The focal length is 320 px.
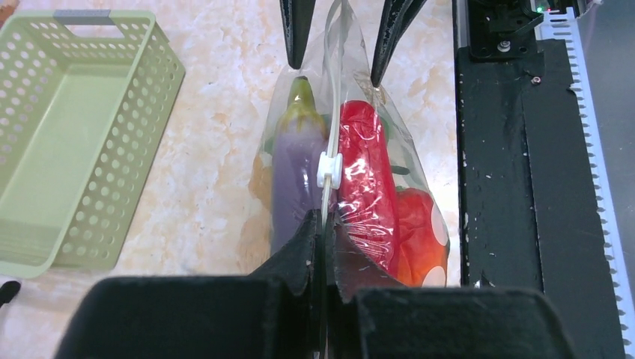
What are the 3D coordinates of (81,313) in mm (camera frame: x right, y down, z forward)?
(-24, 14, 32)

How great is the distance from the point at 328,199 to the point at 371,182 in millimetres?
32

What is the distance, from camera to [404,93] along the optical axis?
0.37 metres

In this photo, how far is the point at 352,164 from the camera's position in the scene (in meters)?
0.16

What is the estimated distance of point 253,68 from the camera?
419mm

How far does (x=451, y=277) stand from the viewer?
0.970 feet

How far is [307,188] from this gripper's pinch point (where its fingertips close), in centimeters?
1.8

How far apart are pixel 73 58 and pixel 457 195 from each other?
54.0 cm

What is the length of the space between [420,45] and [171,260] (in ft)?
1.24

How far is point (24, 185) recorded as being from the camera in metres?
0.40

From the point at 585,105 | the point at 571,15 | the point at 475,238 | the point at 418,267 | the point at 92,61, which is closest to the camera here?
the point at 418,267

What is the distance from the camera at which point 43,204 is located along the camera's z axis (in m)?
0.39

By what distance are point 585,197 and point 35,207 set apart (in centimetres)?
60.1

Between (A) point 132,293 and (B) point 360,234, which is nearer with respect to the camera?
(A) point 132,293

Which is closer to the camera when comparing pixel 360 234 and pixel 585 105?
pixel 360 234

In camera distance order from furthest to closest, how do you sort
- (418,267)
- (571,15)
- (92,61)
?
1. (92,61)
2. (571,15)
3. (418,267)

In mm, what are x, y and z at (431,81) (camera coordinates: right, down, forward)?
(126, -113, 373)

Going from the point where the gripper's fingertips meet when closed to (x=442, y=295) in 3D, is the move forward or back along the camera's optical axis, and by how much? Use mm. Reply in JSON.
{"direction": "back", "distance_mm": 116}

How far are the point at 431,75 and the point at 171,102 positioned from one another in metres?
0.32

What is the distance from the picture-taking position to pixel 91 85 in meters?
0.45

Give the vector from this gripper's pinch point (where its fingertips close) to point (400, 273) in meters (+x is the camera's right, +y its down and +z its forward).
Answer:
(0.040, 0.028, 0.015)

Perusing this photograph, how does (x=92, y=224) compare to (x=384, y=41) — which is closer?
(x=384, y=41)

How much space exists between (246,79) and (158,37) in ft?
0.36

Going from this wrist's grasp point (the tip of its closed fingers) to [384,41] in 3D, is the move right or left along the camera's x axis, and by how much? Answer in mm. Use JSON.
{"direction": "right", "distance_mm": 31}

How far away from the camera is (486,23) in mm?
377

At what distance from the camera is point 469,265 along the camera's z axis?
295mm

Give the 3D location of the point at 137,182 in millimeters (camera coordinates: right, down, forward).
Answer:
(-210, 4, 364)
